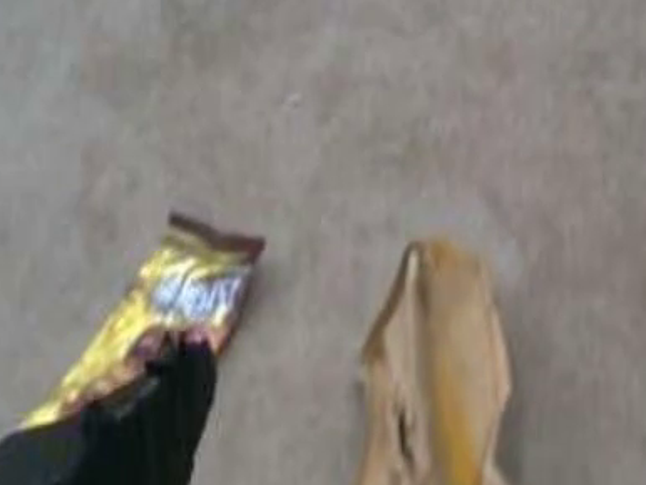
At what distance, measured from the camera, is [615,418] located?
41.5 cm

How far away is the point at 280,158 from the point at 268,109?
55 millimetres

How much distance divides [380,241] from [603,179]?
156 mm

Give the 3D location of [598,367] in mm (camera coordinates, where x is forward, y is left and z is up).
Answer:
(441, -156, -52)

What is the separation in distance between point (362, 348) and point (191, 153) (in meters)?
0.237

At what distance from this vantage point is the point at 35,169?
670 millimetres

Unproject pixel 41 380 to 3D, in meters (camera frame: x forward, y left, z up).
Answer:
(0.524, 0.164, -0.064)

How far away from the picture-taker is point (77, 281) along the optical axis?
0.576 meters

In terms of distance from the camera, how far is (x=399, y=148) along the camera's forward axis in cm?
60.4

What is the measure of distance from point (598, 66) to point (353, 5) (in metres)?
0.226

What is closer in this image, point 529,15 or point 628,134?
point 628,134

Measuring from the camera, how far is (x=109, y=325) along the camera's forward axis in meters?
0.521

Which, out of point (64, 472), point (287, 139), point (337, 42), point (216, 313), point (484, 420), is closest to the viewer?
point (64, 472)

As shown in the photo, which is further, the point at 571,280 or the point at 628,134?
the point at 628,134

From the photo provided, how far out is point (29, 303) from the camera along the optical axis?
0.570 meters

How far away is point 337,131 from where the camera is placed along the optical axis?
63.0 centimetres

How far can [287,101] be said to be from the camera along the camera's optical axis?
0.668 meters
